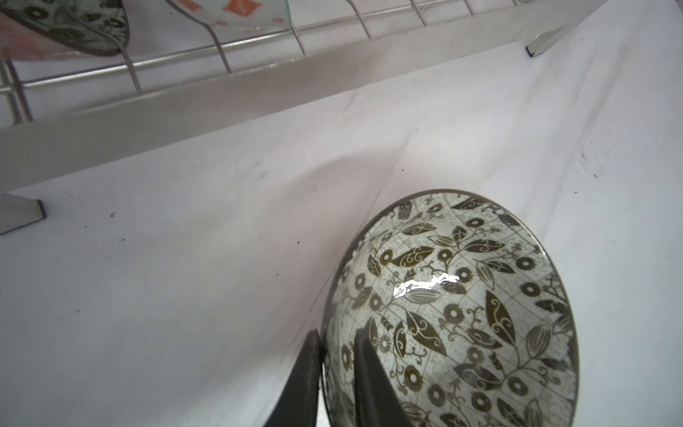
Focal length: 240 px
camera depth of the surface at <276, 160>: 149 mm.
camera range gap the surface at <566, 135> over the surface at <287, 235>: 67 mm.
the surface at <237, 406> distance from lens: 128 mm.
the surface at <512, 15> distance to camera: 126 mm.
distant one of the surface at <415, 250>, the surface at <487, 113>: The surface at <487, 113>.
